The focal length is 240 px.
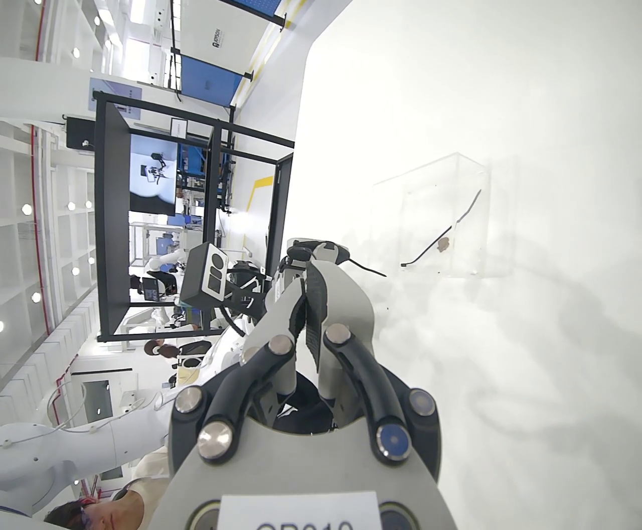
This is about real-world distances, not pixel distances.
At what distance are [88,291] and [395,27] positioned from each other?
5.329m

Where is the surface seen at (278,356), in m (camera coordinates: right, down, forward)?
(-0.010, 0.030, 0.079)

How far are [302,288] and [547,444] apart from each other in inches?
7.89

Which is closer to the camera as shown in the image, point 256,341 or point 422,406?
point 422,406

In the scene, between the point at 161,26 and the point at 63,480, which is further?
the point at 161,26

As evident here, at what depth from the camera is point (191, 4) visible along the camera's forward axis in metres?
2.449

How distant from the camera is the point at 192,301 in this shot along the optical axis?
0.813ft

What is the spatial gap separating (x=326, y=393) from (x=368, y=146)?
32.9 cm

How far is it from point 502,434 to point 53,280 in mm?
4759

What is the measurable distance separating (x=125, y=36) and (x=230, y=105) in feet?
6.114

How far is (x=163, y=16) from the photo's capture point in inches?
124.65

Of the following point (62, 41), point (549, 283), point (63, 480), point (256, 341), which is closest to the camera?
point (256, 341)

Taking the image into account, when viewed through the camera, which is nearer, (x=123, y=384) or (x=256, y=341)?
(x=256, y=341)

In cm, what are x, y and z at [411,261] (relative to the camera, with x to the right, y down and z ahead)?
(10.8, -0.2, 25.9)

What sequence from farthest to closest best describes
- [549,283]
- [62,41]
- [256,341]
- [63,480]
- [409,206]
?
[62,41] > [63,480] > [409,206] > [549,283] > [256,341]

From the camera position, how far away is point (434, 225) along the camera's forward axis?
0.772 ft

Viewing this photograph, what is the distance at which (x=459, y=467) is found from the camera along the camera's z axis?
20.2 cm

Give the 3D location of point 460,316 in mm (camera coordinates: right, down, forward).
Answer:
(132, 47, 209)

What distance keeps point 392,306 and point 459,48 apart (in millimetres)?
272

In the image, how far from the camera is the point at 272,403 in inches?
3.13

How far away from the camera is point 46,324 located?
320.6 cm

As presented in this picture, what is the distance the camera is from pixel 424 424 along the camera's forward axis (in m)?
0.062

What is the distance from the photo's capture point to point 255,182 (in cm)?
345.2
